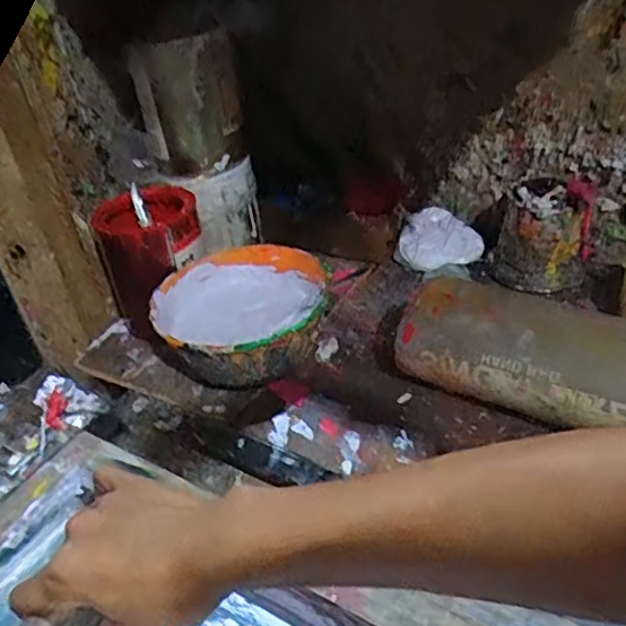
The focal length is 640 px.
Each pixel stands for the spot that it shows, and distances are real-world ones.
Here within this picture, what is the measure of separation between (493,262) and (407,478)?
0.458 meters

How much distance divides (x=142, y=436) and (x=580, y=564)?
42.8 cm

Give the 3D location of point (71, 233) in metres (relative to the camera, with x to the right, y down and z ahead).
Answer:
(-0.268, -0.088, 0.710)

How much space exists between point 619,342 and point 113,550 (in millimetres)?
400

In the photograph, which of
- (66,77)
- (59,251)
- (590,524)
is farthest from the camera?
(59,251)

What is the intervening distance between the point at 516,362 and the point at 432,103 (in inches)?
13.10

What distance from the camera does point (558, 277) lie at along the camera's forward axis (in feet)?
2.241

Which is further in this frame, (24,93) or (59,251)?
(59,251)

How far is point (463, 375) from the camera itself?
54.7 centimetres

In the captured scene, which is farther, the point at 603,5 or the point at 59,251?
the point at 59,251

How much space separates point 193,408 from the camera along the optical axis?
0.609 m

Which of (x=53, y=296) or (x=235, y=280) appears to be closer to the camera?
(x=235, y=280)

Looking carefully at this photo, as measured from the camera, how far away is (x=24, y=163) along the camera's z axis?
2.197 ft

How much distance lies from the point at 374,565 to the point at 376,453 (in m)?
0.250

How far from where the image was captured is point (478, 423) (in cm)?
56.2

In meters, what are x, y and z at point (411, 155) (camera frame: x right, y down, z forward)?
(0.118, -0.188, 0.763)

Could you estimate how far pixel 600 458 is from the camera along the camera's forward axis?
0.910ft

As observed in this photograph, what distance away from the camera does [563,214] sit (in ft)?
2.121

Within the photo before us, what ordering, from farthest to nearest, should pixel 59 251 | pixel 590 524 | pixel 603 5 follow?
pixel 59 251 → pixel 603 5 → pixel 590 524

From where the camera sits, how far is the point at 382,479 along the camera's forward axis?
308 millimetres

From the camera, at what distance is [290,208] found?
761 mm

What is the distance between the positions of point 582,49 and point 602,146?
10.5cm

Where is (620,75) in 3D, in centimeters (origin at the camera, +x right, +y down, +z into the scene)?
(29.0, -22.4, 60.3)
